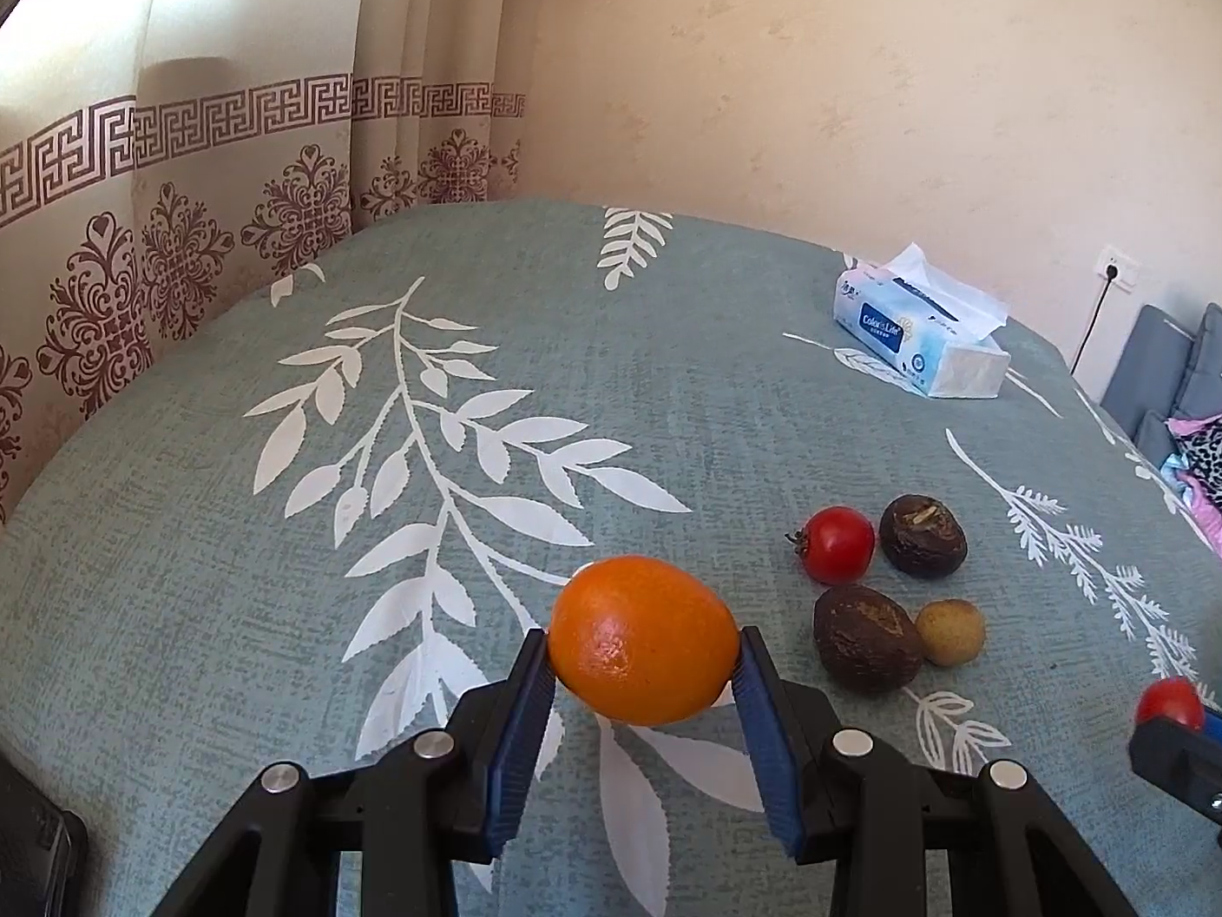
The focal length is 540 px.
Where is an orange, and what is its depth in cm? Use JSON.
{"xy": [643, 638], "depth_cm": 10.2}
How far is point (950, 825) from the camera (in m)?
0.061
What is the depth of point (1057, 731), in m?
0.146
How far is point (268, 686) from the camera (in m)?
0.123
